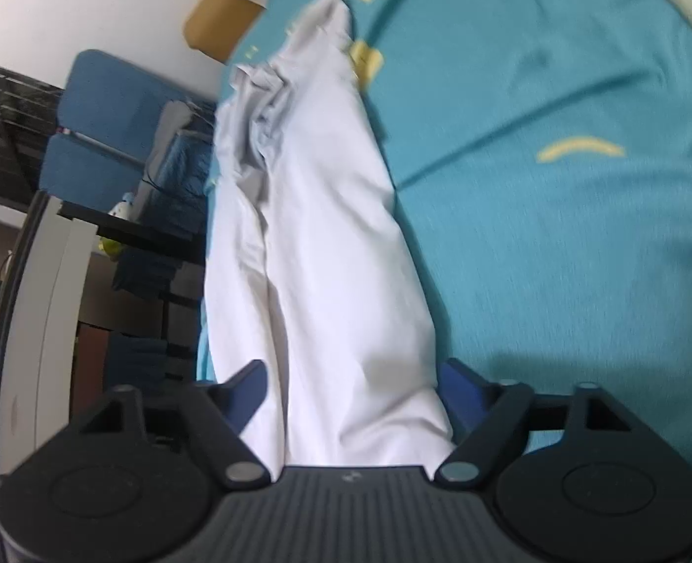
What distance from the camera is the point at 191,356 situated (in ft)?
4.692

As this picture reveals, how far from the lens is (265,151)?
1.280 ft

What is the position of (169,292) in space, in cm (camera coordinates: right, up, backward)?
(-77.7, -5.0, -148.1)

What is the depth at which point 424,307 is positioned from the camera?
20.4cm

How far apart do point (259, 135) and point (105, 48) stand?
3.789ft

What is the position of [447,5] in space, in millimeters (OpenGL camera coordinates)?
(105, 289, -293)

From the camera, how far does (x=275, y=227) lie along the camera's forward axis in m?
0.333

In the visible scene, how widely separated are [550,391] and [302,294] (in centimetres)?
18.7

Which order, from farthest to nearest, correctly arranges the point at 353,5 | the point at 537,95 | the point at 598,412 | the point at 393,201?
the point at 353,5 → the point at 393,201 → the point at 537,95 → the point at 598,412

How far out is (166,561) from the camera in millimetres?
35

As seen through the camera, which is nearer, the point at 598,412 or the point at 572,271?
the point at 598,412

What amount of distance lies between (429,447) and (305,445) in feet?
0.354

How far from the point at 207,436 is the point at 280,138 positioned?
37.5 centimetres

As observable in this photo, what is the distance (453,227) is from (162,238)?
0.898 metres

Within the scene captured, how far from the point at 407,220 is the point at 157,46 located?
1311 mm

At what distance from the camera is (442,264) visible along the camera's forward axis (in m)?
0.213

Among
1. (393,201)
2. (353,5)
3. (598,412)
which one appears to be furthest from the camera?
(353,5)

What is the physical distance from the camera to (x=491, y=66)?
0.230 meters

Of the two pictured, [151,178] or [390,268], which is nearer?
[390,268]

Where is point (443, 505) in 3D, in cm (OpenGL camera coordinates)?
(1.5, -3.5, -4.9)

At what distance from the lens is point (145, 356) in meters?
1.167

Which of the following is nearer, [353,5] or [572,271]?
[572,271]

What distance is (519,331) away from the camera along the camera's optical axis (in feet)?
0.556
